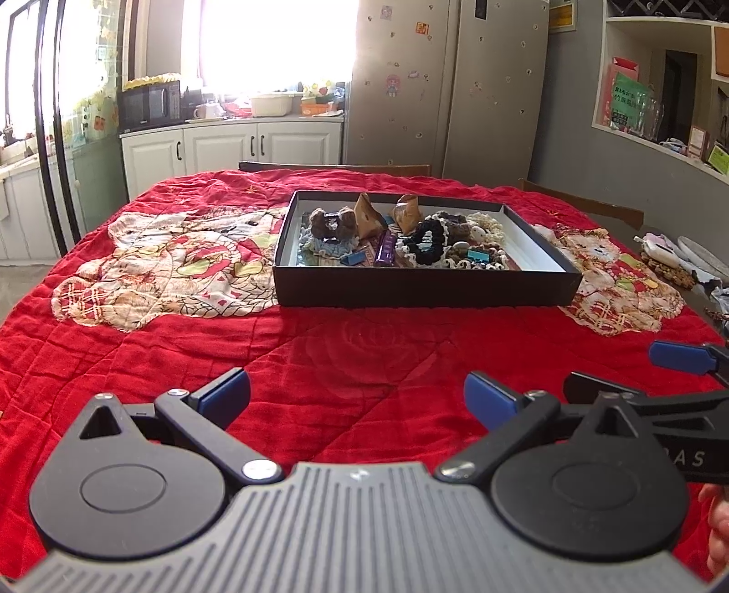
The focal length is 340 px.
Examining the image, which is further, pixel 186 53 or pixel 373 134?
pixel 186 53

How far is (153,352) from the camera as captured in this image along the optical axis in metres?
0.234

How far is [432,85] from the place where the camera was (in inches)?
49.40

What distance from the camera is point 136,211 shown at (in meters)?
0.470

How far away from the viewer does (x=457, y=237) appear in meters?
0.406

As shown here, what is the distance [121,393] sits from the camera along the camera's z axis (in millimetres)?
195

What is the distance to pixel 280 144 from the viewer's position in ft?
5.540

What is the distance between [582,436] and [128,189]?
2.354 meters

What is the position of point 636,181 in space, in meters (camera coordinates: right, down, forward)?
(0.997, -0.392, 0.877)

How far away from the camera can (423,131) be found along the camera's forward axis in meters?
1.370

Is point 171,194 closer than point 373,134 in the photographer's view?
Yes

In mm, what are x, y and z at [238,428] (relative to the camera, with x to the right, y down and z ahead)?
(-77, 87, 191)

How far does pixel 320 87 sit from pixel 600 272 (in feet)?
5.999

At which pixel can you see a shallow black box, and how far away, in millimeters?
(423, 284), 300 millimeters

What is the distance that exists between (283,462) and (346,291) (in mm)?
160

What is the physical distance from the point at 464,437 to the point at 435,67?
4.870ft

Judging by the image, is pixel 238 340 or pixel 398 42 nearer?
pixel 238 340

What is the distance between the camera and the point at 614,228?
65.4 centimetres
